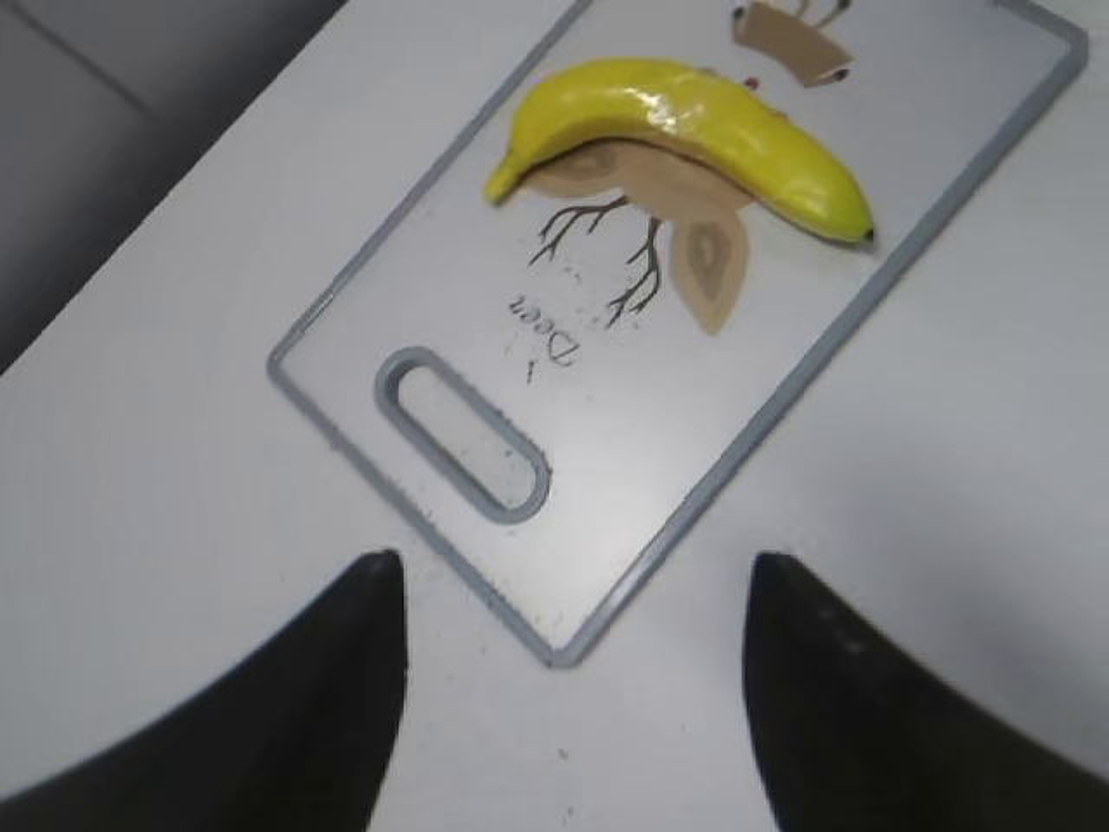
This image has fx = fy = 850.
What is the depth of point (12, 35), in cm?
43.6
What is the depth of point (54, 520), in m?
0.473
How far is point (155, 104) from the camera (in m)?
0.503
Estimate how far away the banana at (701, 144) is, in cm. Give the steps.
Physical size ~ 14.5 cm
Edge pixels: (514, 124), (837, 160)
Size in pixels = sqrt((837 - 514)**2 + (160 - 124)**2) = 325 px
Depth = focal length * physical size / size in pixels = 850 * 14.5 / 325 = 37.9 cm
